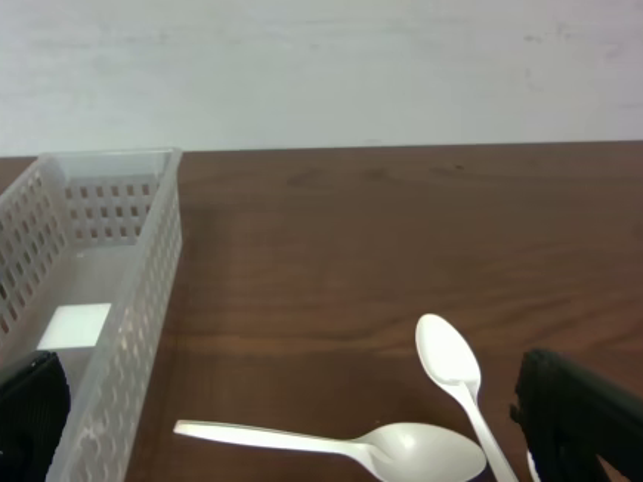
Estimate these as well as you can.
- Would cropping away the left half of this picture keep the part of the white basket at (x=74, y=243) in view?
- No.
- To tap the spoon at (x=410, y=451) on the edge nearest to the gripper, which edge should the gripper aim for, right or left as seen by the camera?
- Left.
